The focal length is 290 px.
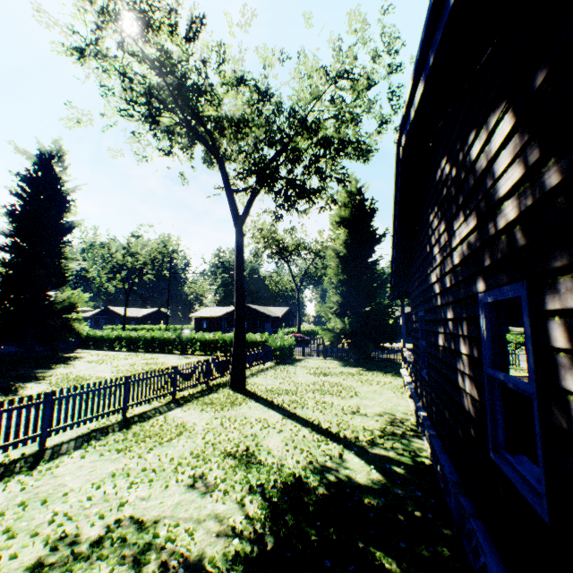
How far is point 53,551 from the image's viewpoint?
4.05 metres

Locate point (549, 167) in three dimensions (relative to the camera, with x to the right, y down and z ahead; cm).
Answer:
(160, -72, 174)

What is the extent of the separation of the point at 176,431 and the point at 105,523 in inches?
156

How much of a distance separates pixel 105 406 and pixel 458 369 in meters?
10.0

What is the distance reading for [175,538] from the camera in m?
4.25

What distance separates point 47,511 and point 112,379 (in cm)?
485

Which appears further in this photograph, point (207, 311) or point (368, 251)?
point (207, 311)

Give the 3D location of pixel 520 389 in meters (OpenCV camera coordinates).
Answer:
(1.86, 0.82, 2.27)

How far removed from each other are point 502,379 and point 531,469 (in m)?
0.82

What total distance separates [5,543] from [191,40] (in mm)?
16463

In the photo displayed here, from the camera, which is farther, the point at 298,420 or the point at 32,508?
the point at 298,420

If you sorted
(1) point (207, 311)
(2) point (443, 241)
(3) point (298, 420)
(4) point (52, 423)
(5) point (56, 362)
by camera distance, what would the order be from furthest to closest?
(1) point (207, 311) → (5) point (56, 362) → (3) point (298, 420) → (4) point (52, 423) → (2) point (443, 241)

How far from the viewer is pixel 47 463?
6.51 m

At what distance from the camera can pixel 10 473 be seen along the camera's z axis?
6105mm

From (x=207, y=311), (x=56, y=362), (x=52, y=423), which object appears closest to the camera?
(x=52, y=423)

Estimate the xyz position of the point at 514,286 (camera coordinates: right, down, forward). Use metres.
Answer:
(1.75, 0.00, 2.21)

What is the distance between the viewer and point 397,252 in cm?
841

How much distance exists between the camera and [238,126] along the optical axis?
18.1 m

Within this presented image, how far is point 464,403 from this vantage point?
370cm

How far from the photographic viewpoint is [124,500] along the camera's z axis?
5.23 m

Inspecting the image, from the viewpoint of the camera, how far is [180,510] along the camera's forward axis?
16.2 ft

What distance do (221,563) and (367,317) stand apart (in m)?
20.4

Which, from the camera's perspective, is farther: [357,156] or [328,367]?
[328,367]
